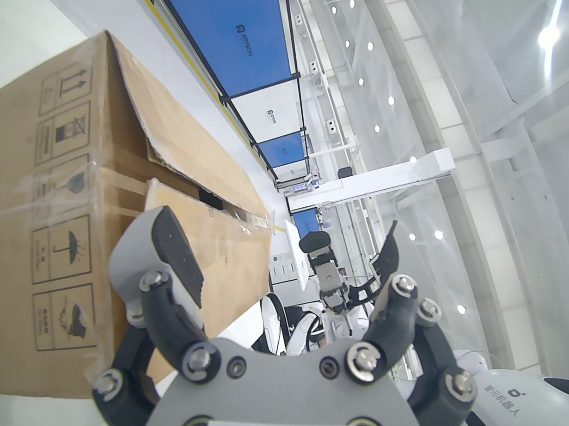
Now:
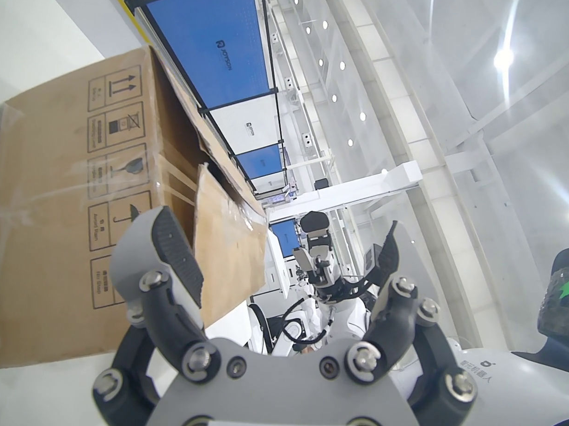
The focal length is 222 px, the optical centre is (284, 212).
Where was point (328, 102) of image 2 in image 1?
[355, 86]
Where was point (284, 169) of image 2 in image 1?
[306, 157]
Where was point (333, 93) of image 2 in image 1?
[359, 77]
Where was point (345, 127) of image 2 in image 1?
[373, 112]
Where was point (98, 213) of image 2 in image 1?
[40, 239]
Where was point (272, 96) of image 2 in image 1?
[294, 81]
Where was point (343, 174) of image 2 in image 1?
[368, 162]
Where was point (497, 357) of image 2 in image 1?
[526, 385]
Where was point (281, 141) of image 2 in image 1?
[303, 128]
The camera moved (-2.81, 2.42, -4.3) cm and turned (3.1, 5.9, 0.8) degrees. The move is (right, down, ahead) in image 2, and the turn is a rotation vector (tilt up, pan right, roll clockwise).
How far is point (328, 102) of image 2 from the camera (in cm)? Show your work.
Same point in image 1: (355, 86)
Lens distortion: small
With the camera's turn undone = (355, 86) rotated by (-3.1, -5.9, -0.8) degrees = (327, 104)
Disparity in y = 104 - 102 = 2 px, too small to triangulate
Depth ~ 715.7 cm
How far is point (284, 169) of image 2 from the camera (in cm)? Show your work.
Same point in image 1: (306, 157)
Lens distortion: small
With the camera's turn undone = (306, 157) rotated by (-3.1, -5.9, -0.8) degrees = (282, 170)
Disparity in x = 282 - 284 = -2 px, too small to triangulate
Depth ~ 539.6 cm
